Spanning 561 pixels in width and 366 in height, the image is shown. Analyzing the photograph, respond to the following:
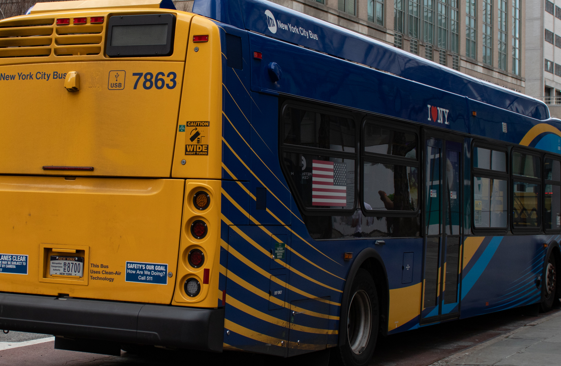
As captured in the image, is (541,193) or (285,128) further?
(541,193)

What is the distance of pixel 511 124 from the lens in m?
11.3

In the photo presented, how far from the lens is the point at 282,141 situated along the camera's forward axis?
6.48 metres

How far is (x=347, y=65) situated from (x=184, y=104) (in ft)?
7.28

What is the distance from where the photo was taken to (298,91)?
264 inches

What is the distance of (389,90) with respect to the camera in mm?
8221

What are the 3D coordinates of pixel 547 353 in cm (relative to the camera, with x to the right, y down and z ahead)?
(267, 171, 823)

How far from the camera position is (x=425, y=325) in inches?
354

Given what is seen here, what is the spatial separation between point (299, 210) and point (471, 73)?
55.9 m

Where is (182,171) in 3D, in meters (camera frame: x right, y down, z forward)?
(-0.70, -0.08, 5.77)

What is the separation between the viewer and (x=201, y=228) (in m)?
5.74

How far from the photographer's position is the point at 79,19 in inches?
243

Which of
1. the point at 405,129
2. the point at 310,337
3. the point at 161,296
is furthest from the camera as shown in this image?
the point at 405,129

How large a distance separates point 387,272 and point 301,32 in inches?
101

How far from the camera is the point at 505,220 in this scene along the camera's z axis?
1105cm

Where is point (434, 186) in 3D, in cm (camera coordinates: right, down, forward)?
(173, 4, 915)

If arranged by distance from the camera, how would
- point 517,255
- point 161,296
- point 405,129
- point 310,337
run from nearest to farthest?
point 161,296, point 310,337, point 405,129, point 517,255

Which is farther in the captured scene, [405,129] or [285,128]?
[405,129]

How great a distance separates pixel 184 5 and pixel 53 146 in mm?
30044

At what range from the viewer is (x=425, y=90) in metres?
9.03

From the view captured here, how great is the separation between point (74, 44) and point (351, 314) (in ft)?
11.7

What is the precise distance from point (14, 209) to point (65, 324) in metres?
1.06

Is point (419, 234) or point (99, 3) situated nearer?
point (99, 3)
